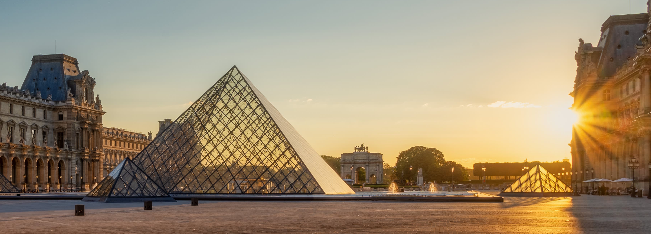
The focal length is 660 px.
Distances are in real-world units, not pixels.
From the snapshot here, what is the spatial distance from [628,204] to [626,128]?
1063 inches

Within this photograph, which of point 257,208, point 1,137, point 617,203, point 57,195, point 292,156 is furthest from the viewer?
point 1,137

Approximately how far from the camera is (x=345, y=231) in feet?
52.9

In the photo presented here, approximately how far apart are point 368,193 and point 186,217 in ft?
107

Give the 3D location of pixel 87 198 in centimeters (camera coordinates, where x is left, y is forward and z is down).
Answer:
(1283, 3580, 439)

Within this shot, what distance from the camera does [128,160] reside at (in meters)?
34.8

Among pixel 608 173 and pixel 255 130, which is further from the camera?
pixel 608 173

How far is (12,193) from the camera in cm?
5712

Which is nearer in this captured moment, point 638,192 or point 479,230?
point 479,230

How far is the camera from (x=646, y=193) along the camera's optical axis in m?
48.2

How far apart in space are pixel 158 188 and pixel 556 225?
76.5 ft

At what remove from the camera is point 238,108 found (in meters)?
45.1

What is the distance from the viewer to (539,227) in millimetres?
17182

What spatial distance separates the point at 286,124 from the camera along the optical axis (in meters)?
46.7

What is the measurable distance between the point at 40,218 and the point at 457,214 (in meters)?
13.6

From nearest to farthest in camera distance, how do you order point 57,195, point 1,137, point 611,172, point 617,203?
point 617,203 < point 57,195 < point 611,172 < point 1,137

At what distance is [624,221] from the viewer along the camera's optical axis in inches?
747

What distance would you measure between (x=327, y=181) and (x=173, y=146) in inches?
399

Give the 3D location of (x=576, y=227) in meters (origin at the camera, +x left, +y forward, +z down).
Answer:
(-6.42, 16.96, 2.83)

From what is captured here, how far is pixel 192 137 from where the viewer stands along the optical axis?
141 ft

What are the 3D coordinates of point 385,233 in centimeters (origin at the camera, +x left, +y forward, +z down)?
(-138, 1539, 271)

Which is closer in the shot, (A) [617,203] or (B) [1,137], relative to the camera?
(A) [617,203]

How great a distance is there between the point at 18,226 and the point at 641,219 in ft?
58.3
